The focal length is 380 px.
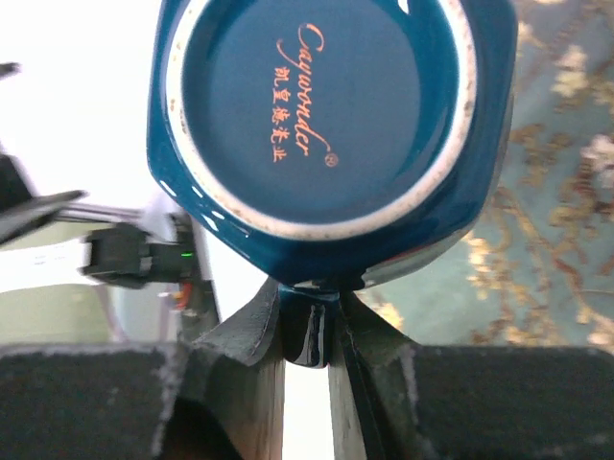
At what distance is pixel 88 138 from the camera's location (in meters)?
0.73

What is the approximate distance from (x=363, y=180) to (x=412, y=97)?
0.076 ft

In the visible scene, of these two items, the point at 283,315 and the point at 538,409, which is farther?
the point at 283,315

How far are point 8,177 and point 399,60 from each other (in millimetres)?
327

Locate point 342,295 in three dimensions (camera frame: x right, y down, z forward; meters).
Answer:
(0.009, 0.018, 0.109)

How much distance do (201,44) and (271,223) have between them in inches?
1.85

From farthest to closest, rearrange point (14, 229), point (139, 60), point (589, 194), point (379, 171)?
point (139, 60) > point (14, 229) > point (589, 194) > point (379, 171)

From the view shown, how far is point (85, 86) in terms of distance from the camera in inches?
25.59

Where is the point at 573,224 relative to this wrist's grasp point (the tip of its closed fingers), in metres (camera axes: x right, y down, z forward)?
(0.144, -0.021, 0.052)

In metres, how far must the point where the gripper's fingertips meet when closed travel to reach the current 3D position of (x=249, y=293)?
0.34

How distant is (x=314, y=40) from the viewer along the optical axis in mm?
92

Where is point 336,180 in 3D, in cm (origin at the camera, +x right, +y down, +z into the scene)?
(0.6, -1.2, 8.8)

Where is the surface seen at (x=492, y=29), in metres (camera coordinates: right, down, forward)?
(0.041, -0.046, 0.084)

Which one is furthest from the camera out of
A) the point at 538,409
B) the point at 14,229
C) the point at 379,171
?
the point at 14,229

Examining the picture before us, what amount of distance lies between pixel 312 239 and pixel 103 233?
0.56 metres

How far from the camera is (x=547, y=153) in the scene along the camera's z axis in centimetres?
21.6

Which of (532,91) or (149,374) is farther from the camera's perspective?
(532,91)

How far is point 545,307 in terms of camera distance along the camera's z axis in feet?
0.68

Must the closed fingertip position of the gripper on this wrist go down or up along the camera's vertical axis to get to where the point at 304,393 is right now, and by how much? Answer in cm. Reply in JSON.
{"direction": "down", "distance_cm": 14.0}

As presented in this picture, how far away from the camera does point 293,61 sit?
3.63 inches

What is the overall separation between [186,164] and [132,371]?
64mm

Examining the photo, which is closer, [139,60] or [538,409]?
[538,409]

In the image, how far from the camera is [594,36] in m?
0.20

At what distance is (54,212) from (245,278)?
238 mm

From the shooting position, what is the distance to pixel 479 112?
0.272 ft

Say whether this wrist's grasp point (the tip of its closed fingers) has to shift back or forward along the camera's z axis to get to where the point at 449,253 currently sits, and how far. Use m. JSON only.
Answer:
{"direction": "forward", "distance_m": 0.108}

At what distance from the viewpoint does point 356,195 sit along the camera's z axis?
0.09 metres
